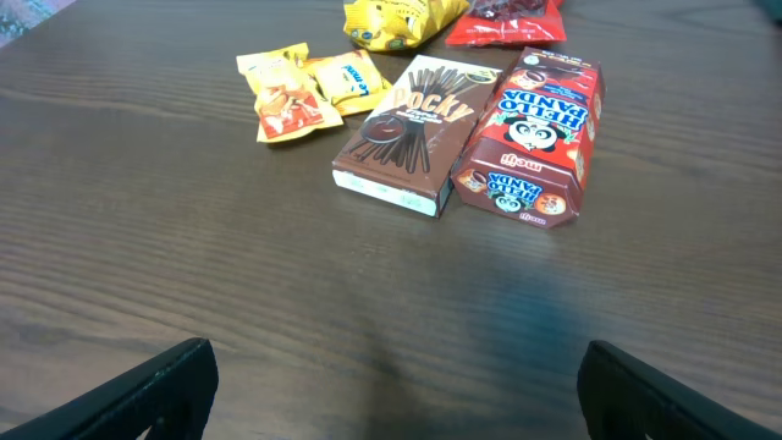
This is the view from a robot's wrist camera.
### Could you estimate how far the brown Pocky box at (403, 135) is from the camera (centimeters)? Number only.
27.8

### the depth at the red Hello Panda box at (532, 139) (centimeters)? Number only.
24.8

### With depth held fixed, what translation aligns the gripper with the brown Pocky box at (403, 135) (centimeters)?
0.7 right, 0.3 up

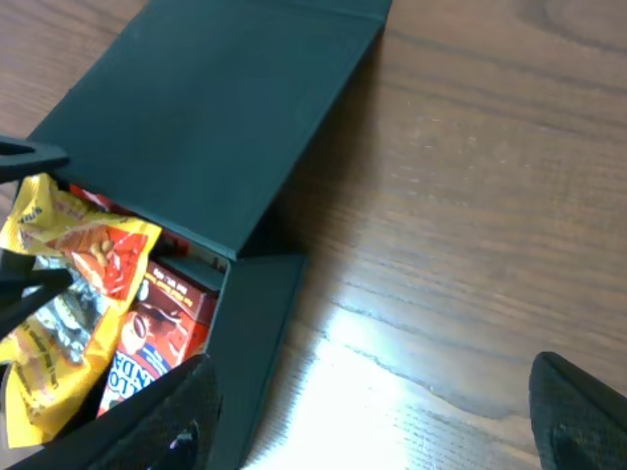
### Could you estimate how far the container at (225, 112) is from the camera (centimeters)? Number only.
27.3

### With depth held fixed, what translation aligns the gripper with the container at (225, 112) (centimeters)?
9.2 left, 2.5 up

